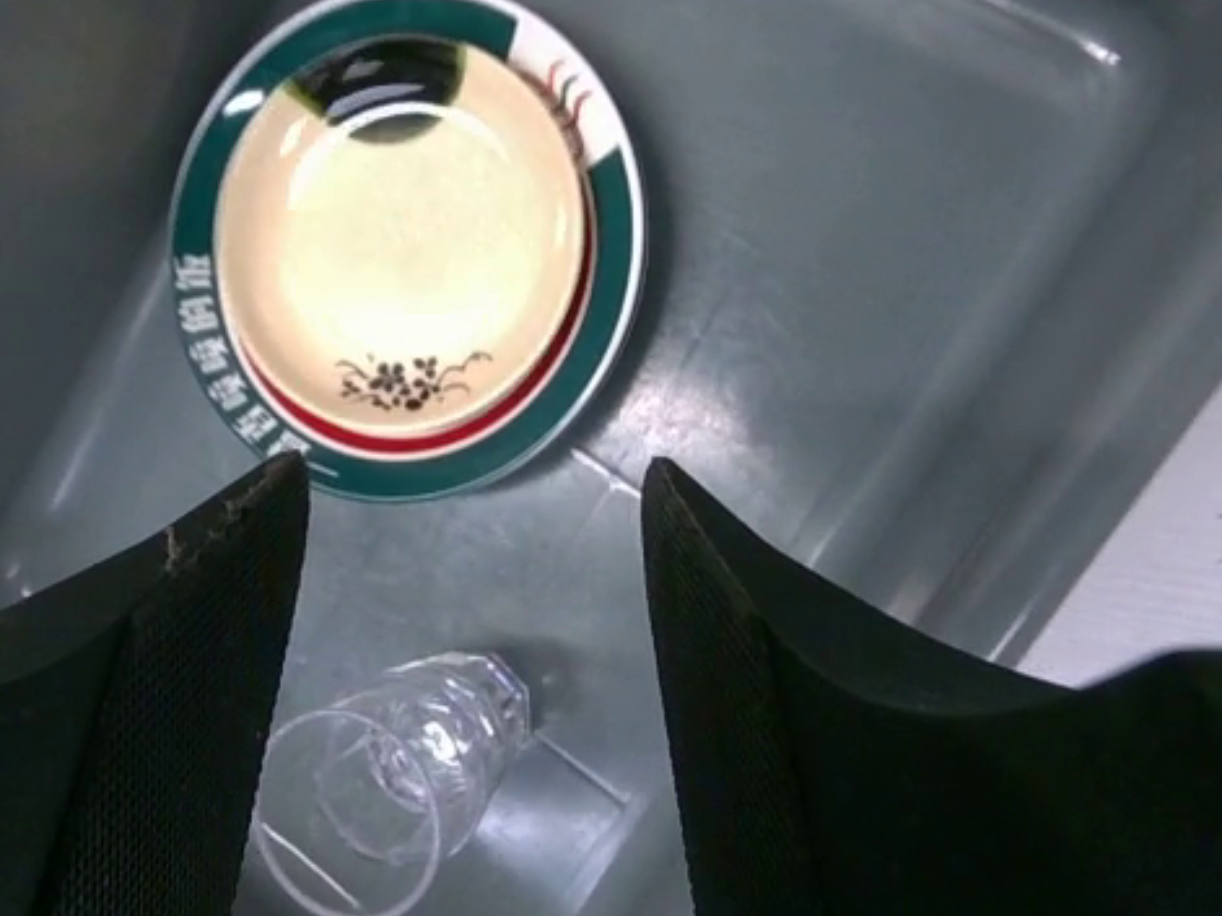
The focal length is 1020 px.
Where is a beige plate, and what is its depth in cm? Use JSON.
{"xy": [403, 193], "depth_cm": 40.4}
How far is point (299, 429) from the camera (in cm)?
40.5
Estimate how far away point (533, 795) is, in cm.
39.2
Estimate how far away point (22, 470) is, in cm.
46.0
